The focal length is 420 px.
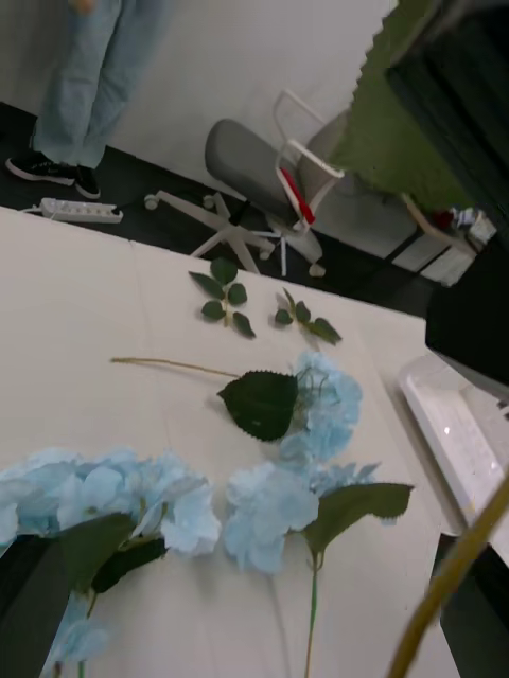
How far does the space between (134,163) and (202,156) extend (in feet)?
1.106

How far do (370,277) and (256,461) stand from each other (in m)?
1.737

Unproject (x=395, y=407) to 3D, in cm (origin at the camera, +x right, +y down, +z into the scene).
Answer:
(24.3, 11.6, 70.7)

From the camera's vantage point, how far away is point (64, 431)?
35.7 centimetres

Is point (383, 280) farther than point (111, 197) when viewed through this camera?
Yes

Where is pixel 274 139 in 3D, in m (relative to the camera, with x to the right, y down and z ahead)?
(0.111, -1.018, 2.102)

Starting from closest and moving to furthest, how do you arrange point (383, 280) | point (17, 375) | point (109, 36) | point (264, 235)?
point (17, 375), point (109, 36), point (264, 235), point (383, 280)

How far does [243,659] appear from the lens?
1.102ft

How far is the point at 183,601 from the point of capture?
0.334 m

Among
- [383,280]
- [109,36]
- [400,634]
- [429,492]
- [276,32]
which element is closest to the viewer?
[400,634]

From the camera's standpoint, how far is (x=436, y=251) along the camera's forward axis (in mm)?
3402

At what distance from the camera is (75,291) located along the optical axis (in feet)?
1.473

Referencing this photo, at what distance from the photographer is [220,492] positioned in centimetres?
41.2

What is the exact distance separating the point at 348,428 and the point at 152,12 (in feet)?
5.009

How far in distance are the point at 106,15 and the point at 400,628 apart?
1692 mm

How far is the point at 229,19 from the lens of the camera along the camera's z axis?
1.636 m

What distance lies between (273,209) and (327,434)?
130.1cm

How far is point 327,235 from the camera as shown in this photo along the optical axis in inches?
113.98

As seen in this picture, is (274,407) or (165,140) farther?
(165,140)

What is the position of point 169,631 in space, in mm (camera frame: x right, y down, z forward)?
(-64, 226, 316)

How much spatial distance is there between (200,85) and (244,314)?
163.4 centimetres

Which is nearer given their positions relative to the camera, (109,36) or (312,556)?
(312,556)

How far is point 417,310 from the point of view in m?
3.125
